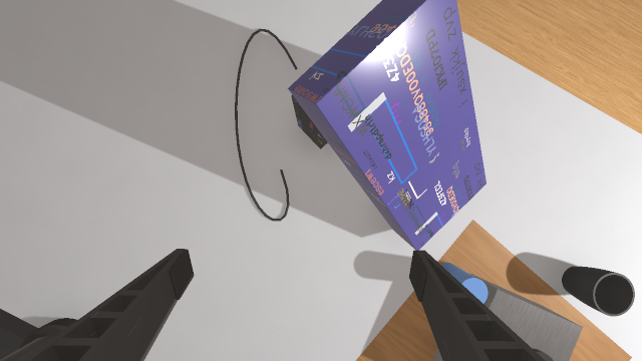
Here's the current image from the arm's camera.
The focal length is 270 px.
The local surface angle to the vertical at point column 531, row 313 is 90°.
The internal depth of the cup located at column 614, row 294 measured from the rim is 4.0 centimetres.
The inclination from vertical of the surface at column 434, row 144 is 49°.
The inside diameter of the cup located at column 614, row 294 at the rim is 4.9 centimetres.
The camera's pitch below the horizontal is 88°.
